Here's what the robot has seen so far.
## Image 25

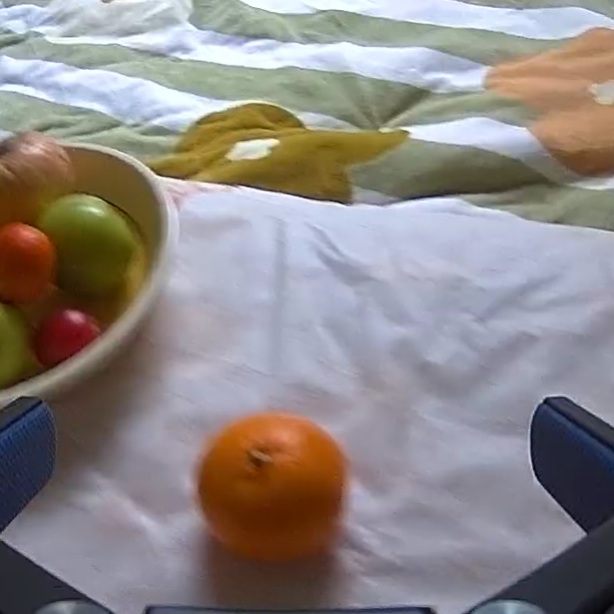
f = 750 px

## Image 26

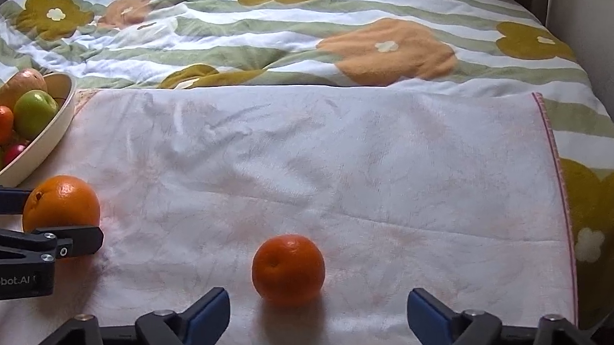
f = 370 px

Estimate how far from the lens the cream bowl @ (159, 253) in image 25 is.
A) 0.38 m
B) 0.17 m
A
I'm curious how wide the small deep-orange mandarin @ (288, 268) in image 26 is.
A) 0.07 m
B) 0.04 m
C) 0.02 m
B
